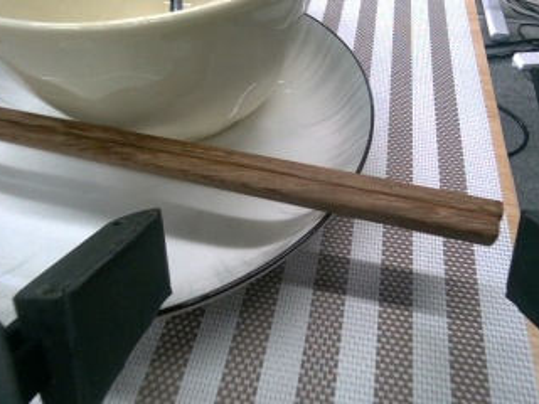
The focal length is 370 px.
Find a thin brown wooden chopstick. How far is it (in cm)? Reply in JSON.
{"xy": [452, 214], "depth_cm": 8.6}
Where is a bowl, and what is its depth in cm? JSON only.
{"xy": [137, 68], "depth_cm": 9.7}
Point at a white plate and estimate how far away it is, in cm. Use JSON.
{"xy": [32, 197], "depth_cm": 13.7}
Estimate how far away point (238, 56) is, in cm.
10.9
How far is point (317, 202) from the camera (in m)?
0.103
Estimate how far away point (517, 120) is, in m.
1.042
